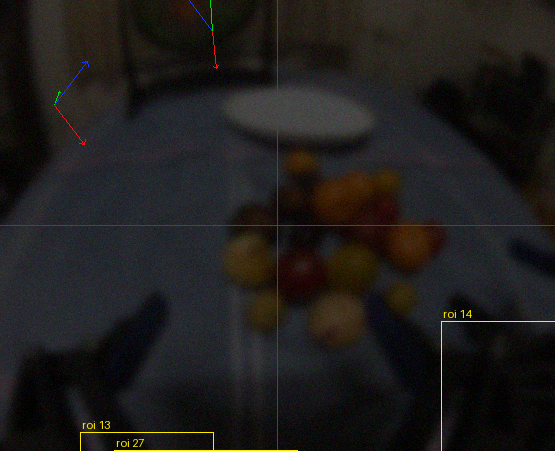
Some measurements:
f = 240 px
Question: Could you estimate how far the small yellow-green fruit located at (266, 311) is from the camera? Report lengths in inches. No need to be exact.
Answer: 6 inches

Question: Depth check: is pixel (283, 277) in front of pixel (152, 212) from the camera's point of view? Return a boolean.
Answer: True

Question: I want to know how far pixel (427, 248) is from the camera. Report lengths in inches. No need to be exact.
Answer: 7 inches

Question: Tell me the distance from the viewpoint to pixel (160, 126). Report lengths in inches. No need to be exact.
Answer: 15 inches

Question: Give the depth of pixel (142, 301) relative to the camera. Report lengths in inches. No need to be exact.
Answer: 6 inches

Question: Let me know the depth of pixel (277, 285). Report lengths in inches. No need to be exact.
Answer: 6 inches

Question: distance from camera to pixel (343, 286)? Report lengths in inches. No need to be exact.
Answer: 6 inches

